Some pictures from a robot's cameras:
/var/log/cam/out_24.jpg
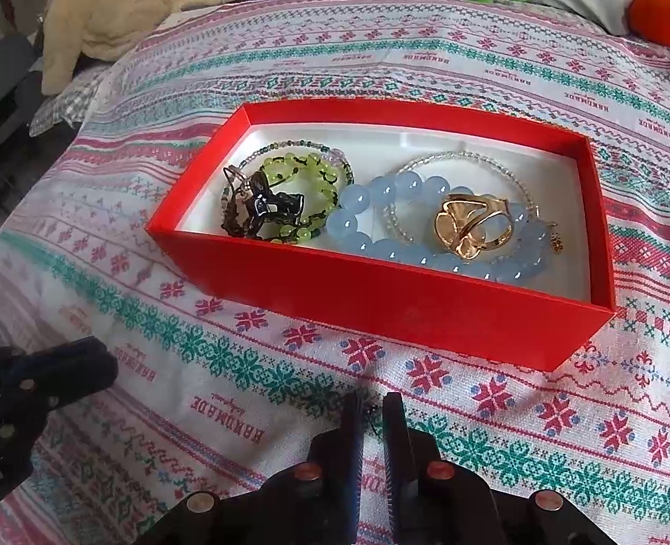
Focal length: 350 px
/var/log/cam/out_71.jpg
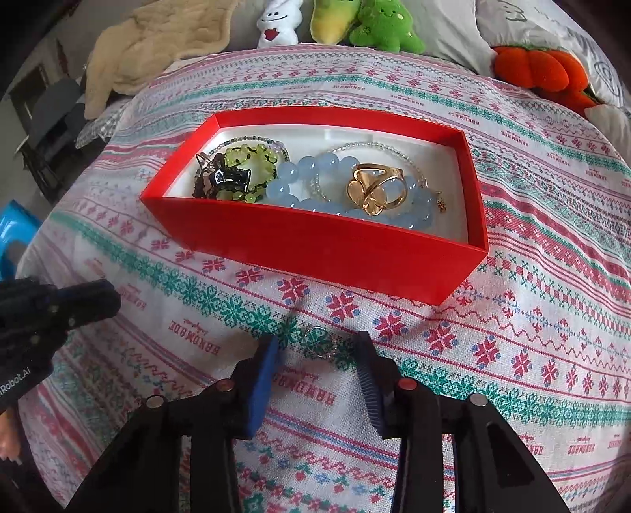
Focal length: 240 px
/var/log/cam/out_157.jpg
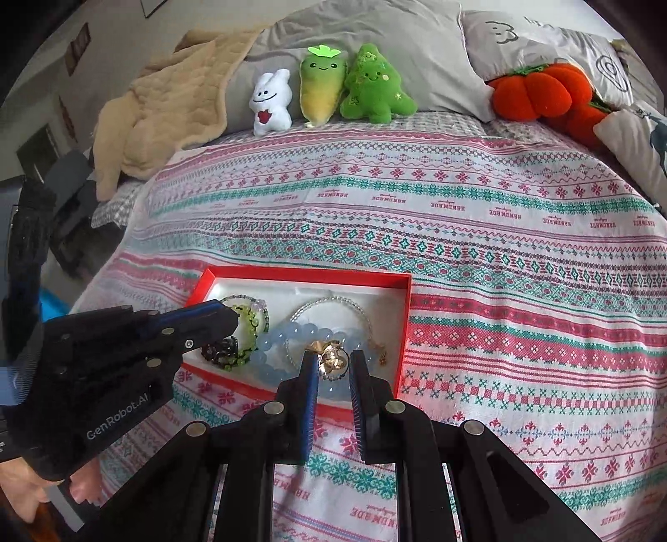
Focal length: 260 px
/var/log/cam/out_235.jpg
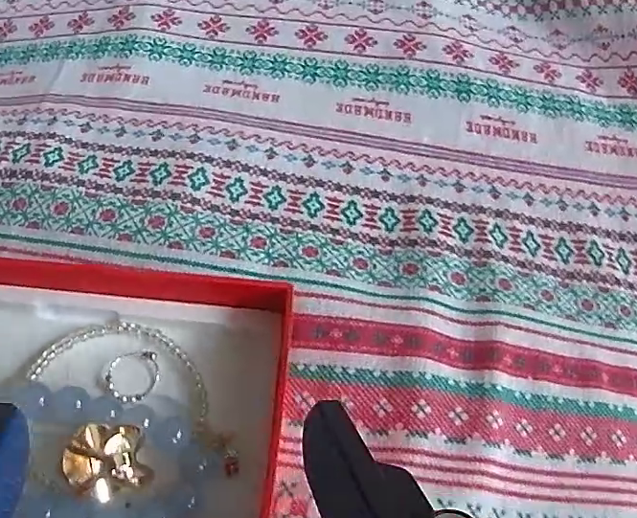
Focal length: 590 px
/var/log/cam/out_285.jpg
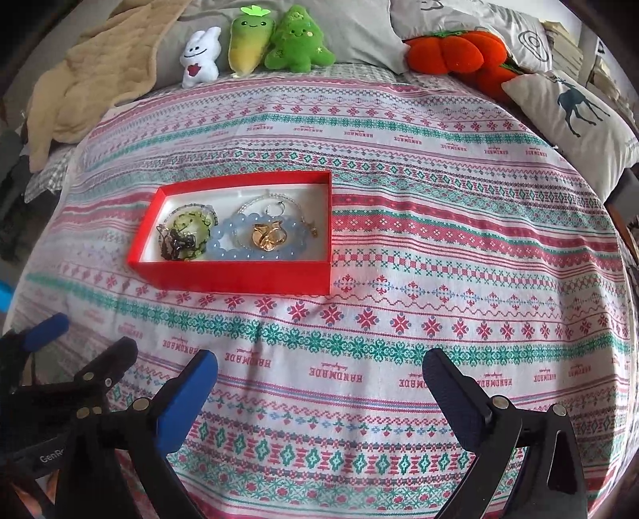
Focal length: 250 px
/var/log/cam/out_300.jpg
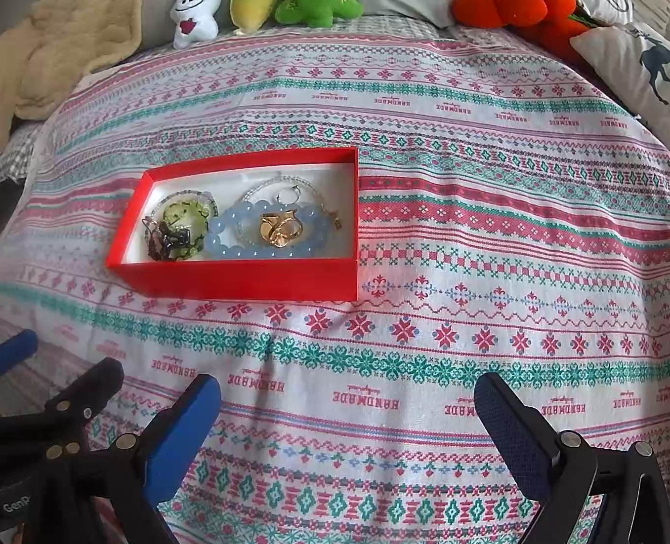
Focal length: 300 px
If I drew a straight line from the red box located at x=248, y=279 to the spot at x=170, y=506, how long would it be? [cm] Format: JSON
{"value_cm": 16.6}

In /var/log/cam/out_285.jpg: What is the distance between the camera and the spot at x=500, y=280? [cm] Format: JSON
{"value_cm": 20.6}

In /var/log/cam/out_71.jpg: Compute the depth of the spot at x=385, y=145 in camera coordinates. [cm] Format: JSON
{"value_cm": 12.9}

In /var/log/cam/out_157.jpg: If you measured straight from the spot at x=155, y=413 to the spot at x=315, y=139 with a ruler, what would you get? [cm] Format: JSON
{"value_cm": 44.8}

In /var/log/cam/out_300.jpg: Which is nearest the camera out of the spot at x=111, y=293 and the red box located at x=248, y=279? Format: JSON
{"value": "red box located at x=248, y=279"}

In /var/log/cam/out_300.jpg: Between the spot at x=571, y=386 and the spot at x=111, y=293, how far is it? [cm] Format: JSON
{"value_cm": 37.8}

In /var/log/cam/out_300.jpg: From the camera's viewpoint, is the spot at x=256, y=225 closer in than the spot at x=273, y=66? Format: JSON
{"value": true}

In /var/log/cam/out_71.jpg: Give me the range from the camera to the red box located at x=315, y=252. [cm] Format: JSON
{"value_cm": 11.1}

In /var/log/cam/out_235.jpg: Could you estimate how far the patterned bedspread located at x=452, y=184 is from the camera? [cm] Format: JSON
{"value_cm": 29.0}

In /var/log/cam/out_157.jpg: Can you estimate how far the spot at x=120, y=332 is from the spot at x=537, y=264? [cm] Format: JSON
{"value_cm": 34.8}

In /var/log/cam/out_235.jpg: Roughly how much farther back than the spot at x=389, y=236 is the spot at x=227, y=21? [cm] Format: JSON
{"value_cm": 6.0}

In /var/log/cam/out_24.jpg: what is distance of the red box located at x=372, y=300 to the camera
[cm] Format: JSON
{"value_cm": 12.1}

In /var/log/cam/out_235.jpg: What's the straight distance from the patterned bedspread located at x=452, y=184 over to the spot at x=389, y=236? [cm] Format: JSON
{"value_cm": 5.0}

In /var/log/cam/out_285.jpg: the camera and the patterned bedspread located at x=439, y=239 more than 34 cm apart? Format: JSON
{"value": false}

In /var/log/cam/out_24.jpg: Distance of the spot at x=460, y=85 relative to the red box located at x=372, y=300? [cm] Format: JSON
{"value_cm": 20.8}

